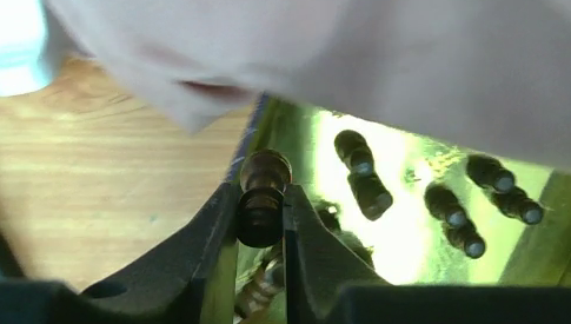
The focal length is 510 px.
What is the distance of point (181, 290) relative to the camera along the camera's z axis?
0.234 feet

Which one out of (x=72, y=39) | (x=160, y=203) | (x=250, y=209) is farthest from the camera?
(x=160, y=203)

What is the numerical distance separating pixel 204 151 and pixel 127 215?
0.171 ft

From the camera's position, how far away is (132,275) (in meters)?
0.08

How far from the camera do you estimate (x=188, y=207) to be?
0.26 metres

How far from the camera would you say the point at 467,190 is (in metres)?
0.25

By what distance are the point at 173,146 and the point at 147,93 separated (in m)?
0.04

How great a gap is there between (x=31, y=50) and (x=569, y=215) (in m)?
0.27

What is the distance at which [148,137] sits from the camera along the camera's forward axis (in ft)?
0.83

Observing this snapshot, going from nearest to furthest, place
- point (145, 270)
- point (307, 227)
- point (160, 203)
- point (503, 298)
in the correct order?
point (503, 298), point (145, 270), point (307, 227), point (160, 203)

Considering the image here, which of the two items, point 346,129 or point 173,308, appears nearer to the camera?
point 173,308

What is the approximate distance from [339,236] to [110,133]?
4.97 inches

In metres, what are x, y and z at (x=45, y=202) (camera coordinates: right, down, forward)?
(-0.124, 0.020, 0.261)

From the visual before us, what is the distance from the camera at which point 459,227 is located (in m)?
0.24

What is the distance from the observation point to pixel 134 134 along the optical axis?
25.4cm

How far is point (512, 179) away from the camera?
0.22 meters

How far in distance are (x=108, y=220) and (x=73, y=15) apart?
10.8cm

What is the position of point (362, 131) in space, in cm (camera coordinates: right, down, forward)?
(3.7, -1.5, 24.8)

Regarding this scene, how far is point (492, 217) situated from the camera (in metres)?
0.25

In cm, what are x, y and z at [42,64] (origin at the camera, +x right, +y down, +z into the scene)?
(-10.8, -4.4, 22.2)

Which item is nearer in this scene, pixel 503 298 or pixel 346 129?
pixel 503 298

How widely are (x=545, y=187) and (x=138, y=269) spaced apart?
224mm

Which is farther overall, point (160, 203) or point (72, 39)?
point (160, 203)
